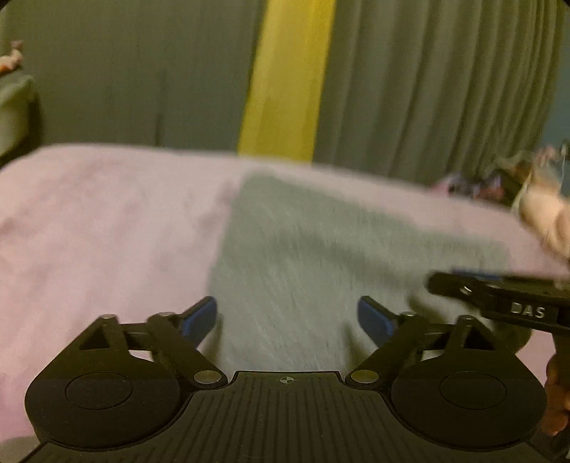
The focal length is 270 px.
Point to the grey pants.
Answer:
(321, 256)

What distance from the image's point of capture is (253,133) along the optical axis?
1.037 m

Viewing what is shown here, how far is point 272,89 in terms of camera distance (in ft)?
3.012

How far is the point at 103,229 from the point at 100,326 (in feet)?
0.793

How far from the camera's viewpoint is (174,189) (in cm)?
33.8

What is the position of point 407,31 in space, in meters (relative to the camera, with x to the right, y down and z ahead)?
(0.493, -0.854, 0.748)

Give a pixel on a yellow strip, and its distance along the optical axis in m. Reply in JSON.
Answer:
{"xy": [285, 78], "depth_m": 0.891}

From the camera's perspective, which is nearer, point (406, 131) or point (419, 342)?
point (419, 342)

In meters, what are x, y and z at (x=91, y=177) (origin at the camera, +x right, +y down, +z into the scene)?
(-0.312, -0.098, 0.327)

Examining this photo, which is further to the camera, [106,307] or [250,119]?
[250,119]

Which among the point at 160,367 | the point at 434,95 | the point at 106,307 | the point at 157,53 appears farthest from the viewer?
the point at 434,95

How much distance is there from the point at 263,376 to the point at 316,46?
106.1 cm

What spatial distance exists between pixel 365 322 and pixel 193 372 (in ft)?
0.308

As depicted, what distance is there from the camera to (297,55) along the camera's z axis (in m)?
0.828

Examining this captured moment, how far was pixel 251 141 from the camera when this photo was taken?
1061 mm

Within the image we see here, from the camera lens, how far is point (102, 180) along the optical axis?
0.327 meters

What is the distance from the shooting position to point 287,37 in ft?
2.555

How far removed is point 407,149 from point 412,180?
0.181 metres

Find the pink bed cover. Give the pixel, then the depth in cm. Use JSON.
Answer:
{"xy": [107, 232], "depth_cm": 25.9}

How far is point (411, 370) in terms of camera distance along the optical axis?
6.0 centimetres
